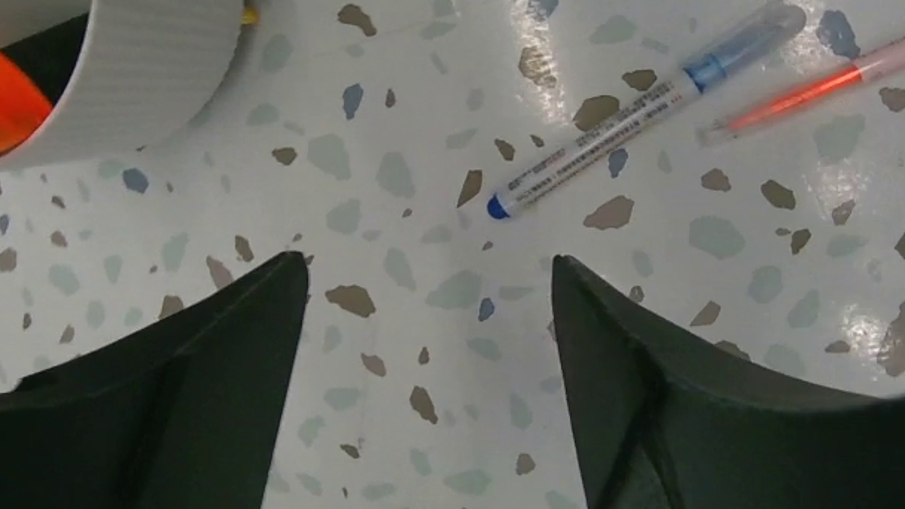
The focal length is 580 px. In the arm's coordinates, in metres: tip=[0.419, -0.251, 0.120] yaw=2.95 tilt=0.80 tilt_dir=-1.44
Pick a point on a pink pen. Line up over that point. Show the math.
Pink pen: pixel (806, 93)
Spot straight below the gripper: (511, 208)
Gap right in the image ≈ 0.108 m
Gap up in the image ≈ 0.047 m
Image right, in the arm's axes = (cos(yaw), sin(yaw)) = (cos(2.95), sin(2.95)) = (-0.982, 0.190)
Image up, in the arm's axes = (-sin(yaw), cos(yaw)) = (-0.190, -0.982)
Move = gap right × image right + gap up × image up = 0.108 × (-0.982, 0.190) + 0.047 × (-0.190, -0.982) = (-0.115, -0.026) m
New position = tip + move = (0.419, -0.251) + (-0.115, -0.026) = (0.304, -0.277) m
Distance to move = √((-0.115)² + (-0.026)²) = 0.118 m
Already lined up (within 0.02 m)? 0.118 ≥ 0.02, so no
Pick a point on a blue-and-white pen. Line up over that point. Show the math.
Blue-and-white pen: pixel (776, 24)
Spot straight below the gripper: (511, 208)
Gap right in the image ≈ 0.097 m
Gap up in the image ≈ 0.073 m
Image right, in the arm's axes = (cos(yaw), sin(yaw)) = (cos(2.95), sin(2.95)) = (-0.982, 0.190)
Image up, in the arm's axes = (-sin(yaw), cos(yaw)) = (-0.190, -0.982)
Move = gap right × image right + gap up × image up = 0.097 × (-0.982, 0.190) + 0.073 × (-0.190, -0.982) = (-0.109, -0.053) m
New position = tip + move = (0.419, -0.251) + (-0.109, -0.053) = (0.310, -0.304) m
Distance to move = √((-0.109)² + (-0.053)²) = 0.121 m
Already lined up (within 0.02 m)? 0.121 ≥ 0.02, so no
